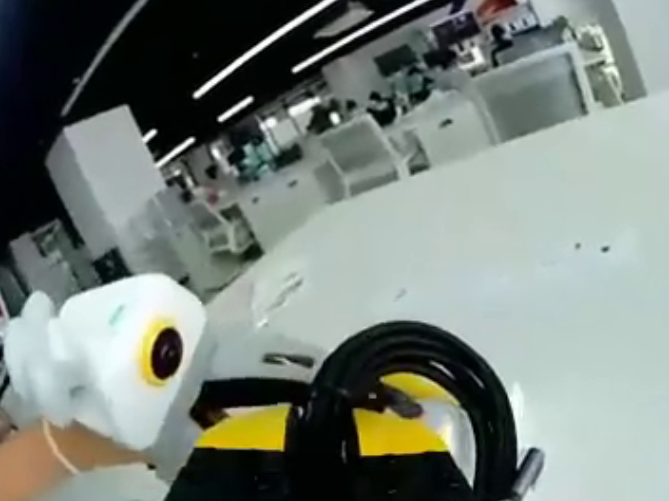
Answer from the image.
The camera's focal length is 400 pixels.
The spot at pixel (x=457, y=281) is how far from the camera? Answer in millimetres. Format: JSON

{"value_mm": 426}

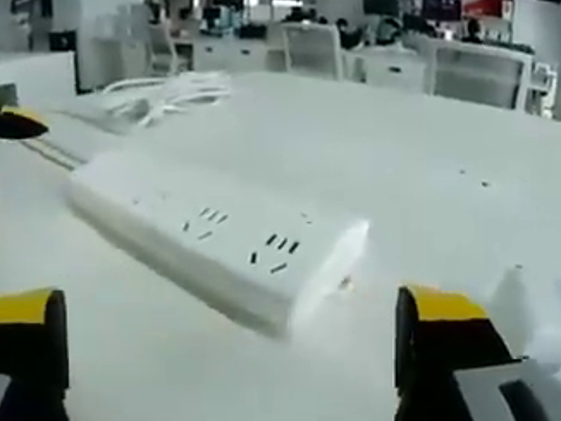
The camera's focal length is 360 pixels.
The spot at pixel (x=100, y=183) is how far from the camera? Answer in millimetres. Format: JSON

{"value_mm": 245}

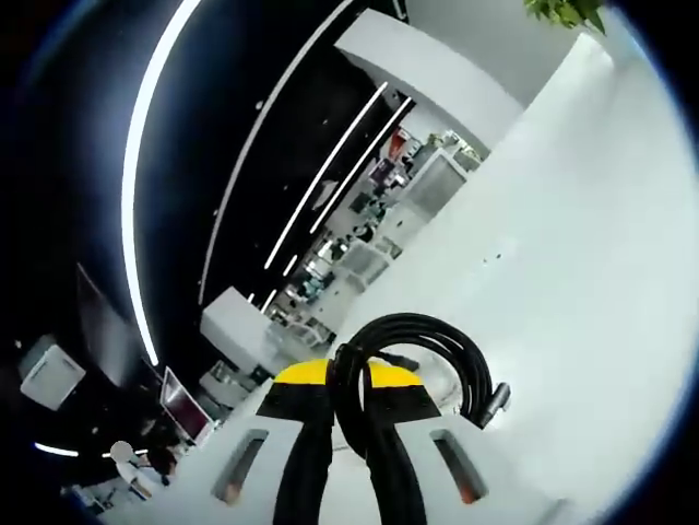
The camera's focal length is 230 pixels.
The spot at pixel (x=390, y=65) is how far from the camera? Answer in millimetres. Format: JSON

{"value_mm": 1898}

